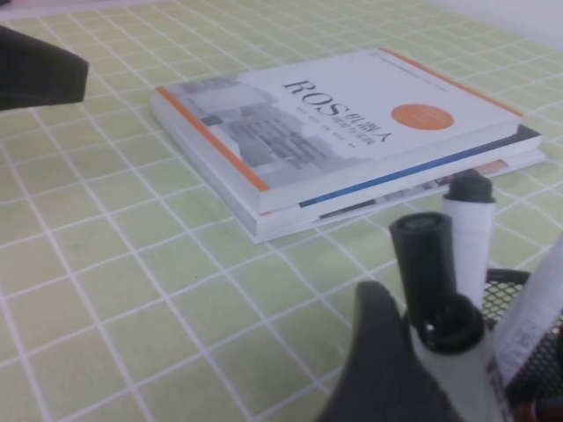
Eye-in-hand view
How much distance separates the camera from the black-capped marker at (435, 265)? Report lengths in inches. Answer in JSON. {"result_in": 6}
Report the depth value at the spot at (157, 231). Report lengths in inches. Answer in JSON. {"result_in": 14}
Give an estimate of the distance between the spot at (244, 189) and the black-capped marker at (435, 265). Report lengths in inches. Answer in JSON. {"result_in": 9}
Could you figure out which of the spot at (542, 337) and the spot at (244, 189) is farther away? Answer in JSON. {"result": "spot at (244, 189)"}
